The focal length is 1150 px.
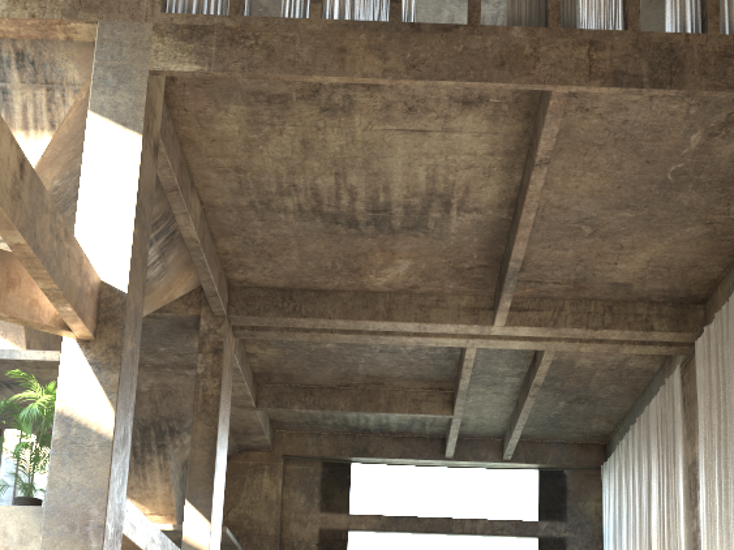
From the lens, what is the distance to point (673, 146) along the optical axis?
1499 centimetres

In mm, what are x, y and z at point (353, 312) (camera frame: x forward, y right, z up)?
(19691, -222, -641)

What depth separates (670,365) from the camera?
21.8m

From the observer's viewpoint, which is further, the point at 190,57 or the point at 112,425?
the point at 190,57

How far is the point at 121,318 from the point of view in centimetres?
1185

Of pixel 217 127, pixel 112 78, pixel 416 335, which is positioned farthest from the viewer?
pixel 416 335

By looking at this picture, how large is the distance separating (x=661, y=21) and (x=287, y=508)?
47.4 feet

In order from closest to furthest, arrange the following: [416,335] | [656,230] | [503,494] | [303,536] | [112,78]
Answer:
1. [112,78]
2. [656,230]
3. [416,335]
4. [303,536]
5. [503,494]

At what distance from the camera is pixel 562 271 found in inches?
736

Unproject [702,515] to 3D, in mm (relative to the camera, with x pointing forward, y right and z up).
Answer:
(18120, 5448, -3863)

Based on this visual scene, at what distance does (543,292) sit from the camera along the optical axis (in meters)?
19.5

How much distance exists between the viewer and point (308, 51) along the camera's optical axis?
13037mm

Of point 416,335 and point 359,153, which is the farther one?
point 416,335

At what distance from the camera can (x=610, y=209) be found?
16.6 m

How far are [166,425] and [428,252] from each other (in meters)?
8.54

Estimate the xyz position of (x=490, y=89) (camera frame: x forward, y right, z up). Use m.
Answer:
(14.03, 1.46, 2.14)

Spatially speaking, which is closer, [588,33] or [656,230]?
[588,33]

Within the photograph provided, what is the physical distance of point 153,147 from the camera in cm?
1314

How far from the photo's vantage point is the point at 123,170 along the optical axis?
492 inches

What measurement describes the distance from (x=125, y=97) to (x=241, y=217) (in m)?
4.77

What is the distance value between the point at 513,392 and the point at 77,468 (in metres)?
14.7

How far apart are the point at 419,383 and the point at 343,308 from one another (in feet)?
16.9

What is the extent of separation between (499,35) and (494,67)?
0.39 meters
